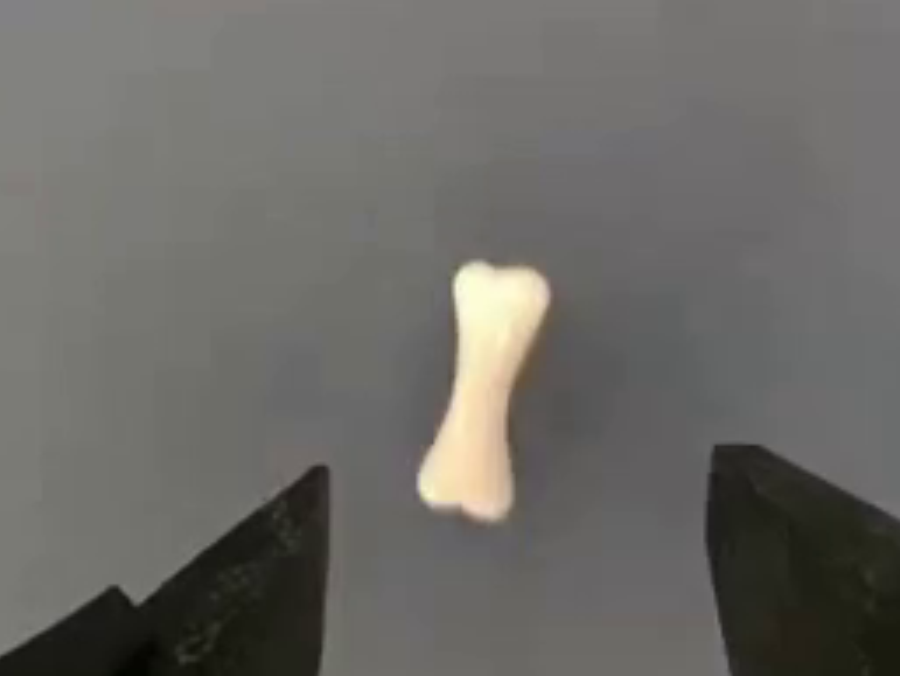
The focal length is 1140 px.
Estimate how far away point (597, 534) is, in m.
0.12
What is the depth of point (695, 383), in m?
0.12
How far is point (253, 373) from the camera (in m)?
0.12
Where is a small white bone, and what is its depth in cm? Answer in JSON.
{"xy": [481, 383], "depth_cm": 11.4}
